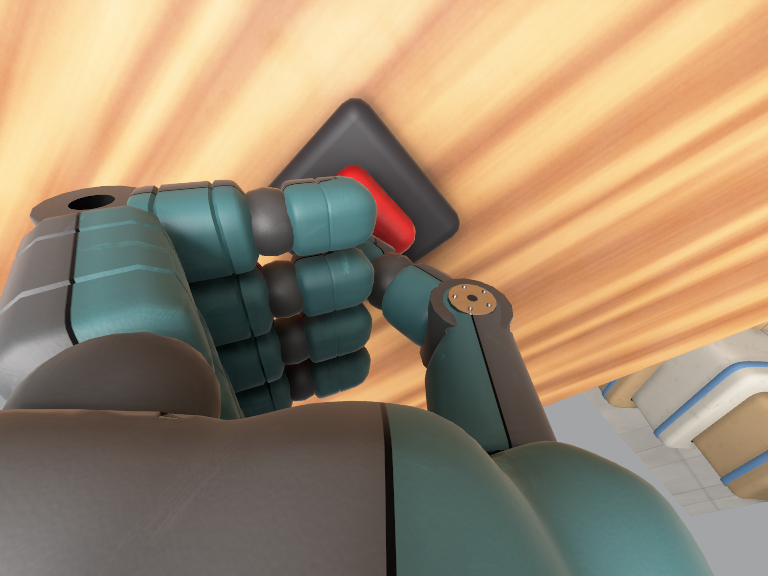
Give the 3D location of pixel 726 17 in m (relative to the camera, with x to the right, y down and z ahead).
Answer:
(0.161, -0.127, 0.148)

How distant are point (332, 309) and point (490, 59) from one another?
0.486 ft

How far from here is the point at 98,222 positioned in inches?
2.79

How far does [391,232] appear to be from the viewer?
0.17 meters

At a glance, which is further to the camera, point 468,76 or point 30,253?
point 468,76

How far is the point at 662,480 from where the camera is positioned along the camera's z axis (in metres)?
2.19

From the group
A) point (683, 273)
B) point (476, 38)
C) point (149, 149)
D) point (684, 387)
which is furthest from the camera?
point (684, 387)

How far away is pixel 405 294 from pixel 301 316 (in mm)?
47

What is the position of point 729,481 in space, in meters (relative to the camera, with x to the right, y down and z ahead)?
(0.636, 0.356, 0.579)

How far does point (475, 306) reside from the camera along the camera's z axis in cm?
11.5

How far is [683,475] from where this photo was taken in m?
2.13

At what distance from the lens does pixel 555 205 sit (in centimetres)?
20.6

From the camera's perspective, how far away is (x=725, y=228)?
215mm

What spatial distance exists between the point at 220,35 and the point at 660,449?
272.1cm

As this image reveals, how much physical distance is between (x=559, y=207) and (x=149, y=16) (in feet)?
0.81

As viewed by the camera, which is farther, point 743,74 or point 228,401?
point 743,74

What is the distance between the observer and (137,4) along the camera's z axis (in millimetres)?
147

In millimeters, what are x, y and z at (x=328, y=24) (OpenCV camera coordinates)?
(-27, -126, 151)

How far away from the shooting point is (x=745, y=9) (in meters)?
0.15

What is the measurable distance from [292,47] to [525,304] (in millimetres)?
233

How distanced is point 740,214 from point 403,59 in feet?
0.79

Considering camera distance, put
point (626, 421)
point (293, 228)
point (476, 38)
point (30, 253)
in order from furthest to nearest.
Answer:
point (626, 421) > point (476, 38) > point (293, 228) > point (30, 253)

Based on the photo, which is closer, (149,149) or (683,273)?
(149,149)
